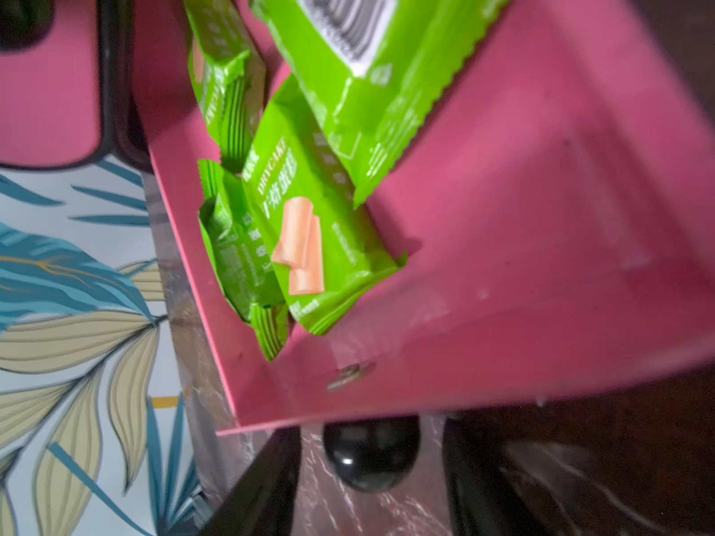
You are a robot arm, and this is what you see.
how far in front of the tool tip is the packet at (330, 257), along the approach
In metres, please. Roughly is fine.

Roughly 0.02 metres

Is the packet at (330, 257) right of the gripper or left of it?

Left

